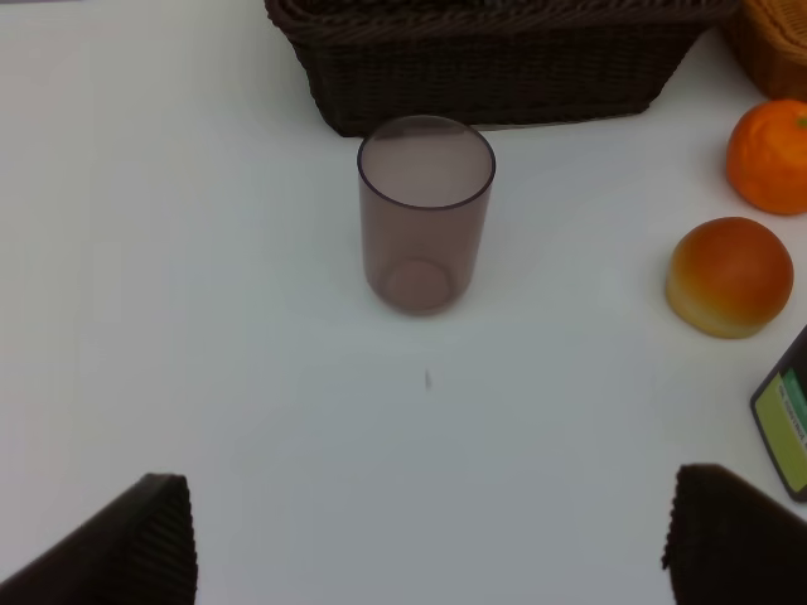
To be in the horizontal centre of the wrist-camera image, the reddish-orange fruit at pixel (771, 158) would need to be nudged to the left.
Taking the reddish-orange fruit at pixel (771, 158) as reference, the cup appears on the left side in the photo.
